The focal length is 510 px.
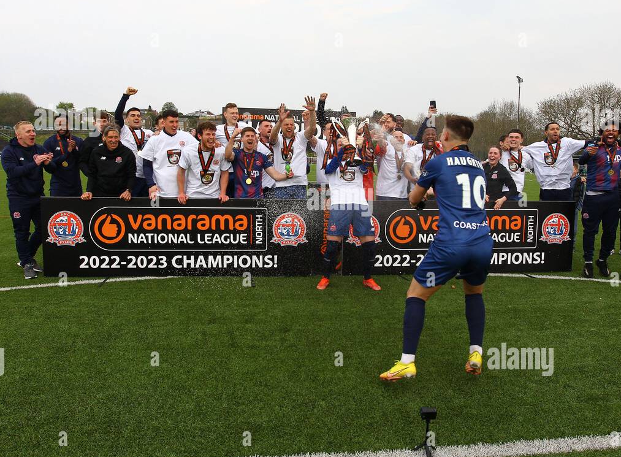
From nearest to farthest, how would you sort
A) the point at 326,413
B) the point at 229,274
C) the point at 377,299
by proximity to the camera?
1. the point at 326,413
2. the point at 377,299
3. the point at 229,274

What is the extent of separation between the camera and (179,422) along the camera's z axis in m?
3.58

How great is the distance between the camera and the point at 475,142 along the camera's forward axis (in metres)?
69.1

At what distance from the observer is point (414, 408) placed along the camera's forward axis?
12.3 ft

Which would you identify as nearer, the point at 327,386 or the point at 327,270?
the point at 327,386

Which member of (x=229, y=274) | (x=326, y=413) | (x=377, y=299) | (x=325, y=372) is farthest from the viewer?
(x=229, y=274)

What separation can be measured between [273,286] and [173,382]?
124 inches

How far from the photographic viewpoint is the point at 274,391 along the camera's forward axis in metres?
4.05

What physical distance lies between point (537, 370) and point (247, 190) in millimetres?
5084

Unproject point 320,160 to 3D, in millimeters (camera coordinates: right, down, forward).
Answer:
(148, -997, 7458)

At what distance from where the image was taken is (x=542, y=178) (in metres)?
9.24

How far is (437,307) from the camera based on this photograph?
6227mm

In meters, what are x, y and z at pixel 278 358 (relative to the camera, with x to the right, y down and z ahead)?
(-0.29, 1.19, 4.69)

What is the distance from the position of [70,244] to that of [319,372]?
503cm

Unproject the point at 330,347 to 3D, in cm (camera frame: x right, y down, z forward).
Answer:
(20, 116, 495)

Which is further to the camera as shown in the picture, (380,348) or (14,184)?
(14,184)

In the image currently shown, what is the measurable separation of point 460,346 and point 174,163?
214 inches

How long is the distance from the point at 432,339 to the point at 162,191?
504cm

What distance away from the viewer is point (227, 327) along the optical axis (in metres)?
5.54

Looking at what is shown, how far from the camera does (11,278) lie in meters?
7.69

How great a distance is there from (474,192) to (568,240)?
5.17 m

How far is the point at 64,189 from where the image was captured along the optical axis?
28.2ft

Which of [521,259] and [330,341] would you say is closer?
[330,341]
